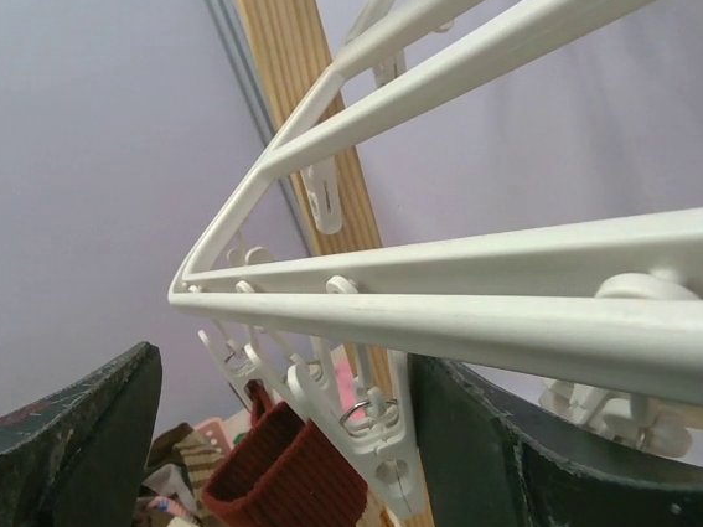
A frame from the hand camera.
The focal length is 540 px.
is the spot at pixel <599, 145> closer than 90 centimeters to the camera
Yes.
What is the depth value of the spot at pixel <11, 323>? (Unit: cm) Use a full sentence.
The range from the camera to the spot at pixel <11, 323> is 73.9 centimeters.
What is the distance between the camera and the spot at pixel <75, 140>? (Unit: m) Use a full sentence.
Measured from the camera, the spot at pixel <75, 140> is 0.761 meters away.
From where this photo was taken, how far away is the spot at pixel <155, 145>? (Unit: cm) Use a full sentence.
The spot at pixel <155, 145> has a depth from the camera of 82.5 centimeters.
